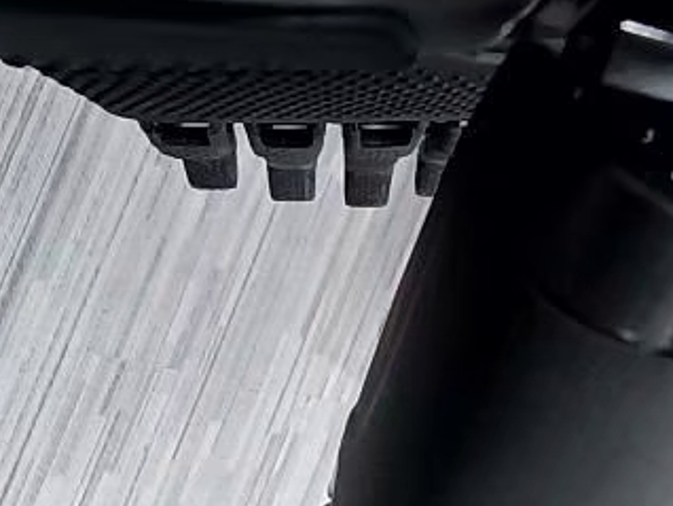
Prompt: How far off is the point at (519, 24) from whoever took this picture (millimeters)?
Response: 63

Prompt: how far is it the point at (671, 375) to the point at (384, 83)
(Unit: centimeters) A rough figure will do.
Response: 5

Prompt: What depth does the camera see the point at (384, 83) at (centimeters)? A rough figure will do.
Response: 8

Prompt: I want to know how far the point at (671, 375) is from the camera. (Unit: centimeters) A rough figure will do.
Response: 7

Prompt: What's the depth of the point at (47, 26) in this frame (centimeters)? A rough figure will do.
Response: 6

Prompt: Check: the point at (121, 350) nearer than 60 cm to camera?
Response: No.

